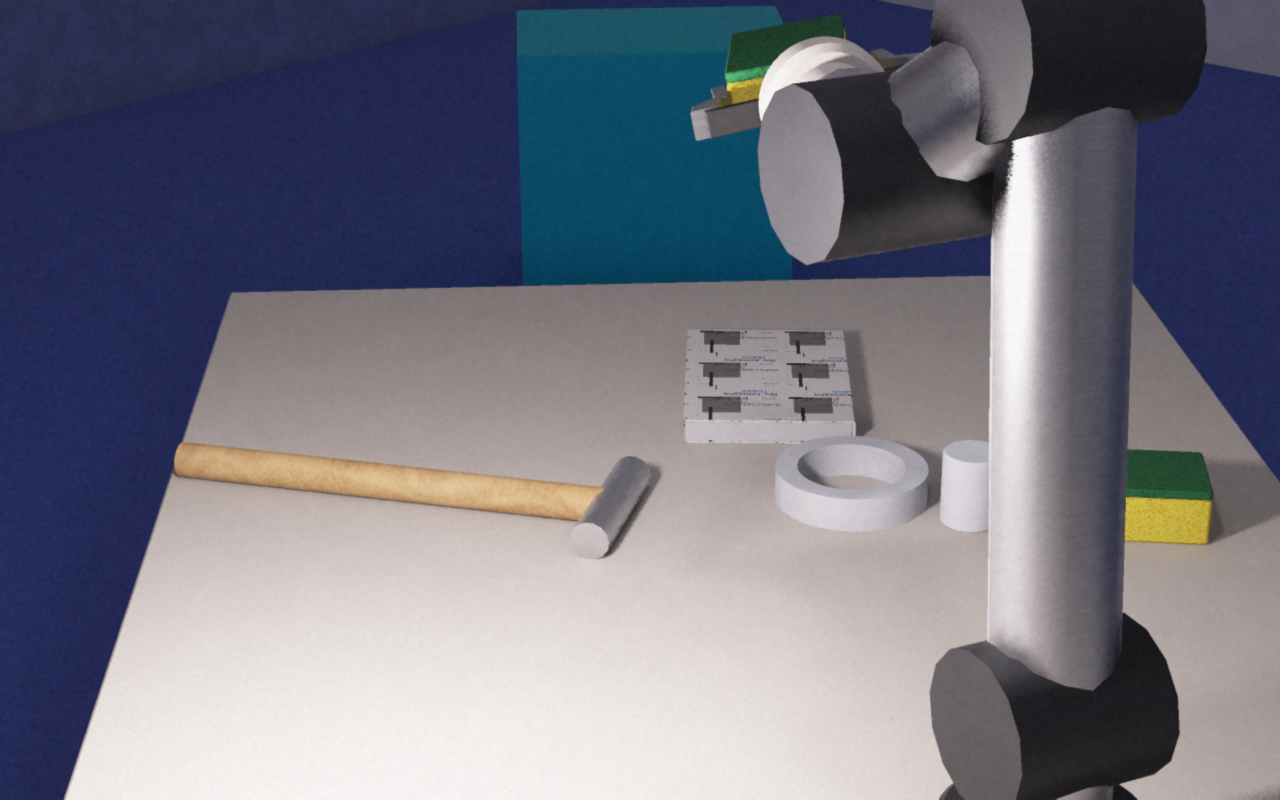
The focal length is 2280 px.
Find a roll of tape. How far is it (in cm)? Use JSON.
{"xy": [851, 503], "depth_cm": 153.5}
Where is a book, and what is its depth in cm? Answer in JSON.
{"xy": [766, 386], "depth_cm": 173.2}
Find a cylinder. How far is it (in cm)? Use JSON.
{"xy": [965, 486], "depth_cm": 152.7}
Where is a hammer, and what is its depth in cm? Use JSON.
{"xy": [435, 487], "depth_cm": 156.8}
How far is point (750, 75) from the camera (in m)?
1.252
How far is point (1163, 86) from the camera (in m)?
1.016
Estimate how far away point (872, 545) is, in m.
1.523
